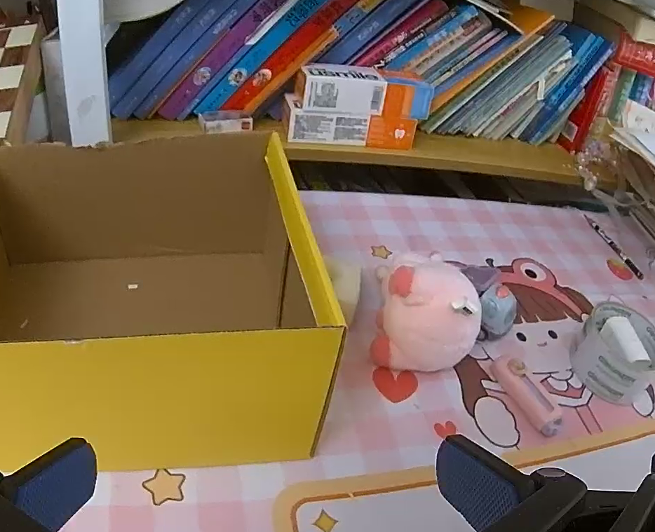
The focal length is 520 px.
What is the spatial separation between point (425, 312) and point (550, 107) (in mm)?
486

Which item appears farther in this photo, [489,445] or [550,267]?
[550,267]

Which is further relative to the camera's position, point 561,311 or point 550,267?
point 550,267

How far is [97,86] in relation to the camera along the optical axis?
0.453 m

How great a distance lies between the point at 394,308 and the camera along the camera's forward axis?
1.210 ft

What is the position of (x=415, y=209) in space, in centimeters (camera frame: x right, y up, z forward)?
(9.9, 6.4, 58.2)

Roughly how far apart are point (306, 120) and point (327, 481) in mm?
386

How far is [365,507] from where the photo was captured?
0.971 feet

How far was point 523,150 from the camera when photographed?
2.241 ft

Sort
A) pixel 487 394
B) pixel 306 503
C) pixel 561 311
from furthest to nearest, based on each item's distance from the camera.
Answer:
pixel 561 311 > pixel 487 394 > pixel 306 503

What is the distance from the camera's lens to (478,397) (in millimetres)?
381

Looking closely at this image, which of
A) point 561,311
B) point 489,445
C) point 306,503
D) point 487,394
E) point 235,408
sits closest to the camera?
point 235,408

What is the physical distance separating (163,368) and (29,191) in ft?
0.799

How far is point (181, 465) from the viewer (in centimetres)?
29.3

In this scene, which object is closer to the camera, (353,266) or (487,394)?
(487,394)

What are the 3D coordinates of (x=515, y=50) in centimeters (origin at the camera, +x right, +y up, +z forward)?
(24.8, 28.1, 61.0)

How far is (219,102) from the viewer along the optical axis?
0.581m

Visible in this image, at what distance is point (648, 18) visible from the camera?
0.590 m

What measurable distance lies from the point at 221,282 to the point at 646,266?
0.527 m

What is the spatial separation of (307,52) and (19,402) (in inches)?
18.31

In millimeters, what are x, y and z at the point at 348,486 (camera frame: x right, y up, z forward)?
(15, -136, 306)

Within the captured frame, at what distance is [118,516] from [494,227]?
48.7 cm

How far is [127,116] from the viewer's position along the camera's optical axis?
1.859 ft
